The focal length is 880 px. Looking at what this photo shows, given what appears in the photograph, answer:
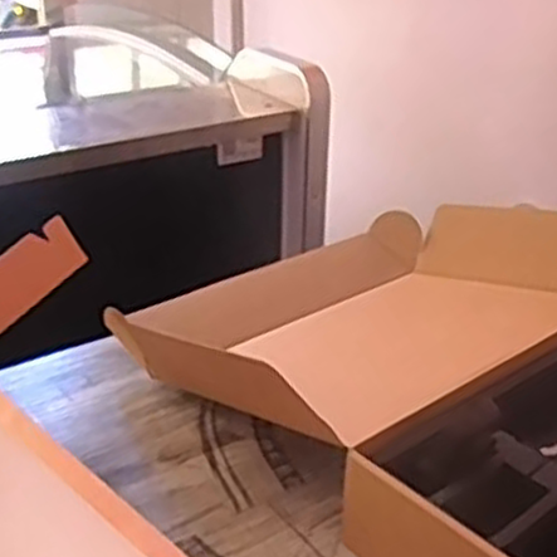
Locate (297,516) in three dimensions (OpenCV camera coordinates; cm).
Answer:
(1.5, 18.0, 67.3)

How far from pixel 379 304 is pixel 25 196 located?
0.506 meters

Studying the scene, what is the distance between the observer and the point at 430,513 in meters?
0.555

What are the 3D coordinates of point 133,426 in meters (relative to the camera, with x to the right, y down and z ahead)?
(-0.124, 0.129, 0.778)

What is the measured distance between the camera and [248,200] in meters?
1.402

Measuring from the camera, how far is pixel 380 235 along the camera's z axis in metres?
1.030

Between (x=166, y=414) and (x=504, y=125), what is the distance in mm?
1295

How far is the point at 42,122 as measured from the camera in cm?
260.5

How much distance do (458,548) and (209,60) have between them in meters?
1.252

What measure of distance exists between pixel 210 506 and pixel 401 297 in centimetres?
30.9

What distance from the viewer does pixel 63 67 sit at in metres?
2.156

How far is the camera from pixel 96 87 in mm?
2304

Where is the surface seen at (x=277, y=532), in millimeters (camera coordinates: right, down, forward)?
(0, 188, 659)

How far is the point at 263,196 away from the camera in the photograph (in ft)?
4.638

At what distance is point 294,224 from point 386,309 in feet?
1.966

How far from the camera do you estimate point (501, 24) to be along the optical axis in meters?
1.779

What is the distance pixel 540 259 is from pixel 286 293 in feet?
0.848

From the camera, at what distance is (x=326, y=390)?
2.522 feet
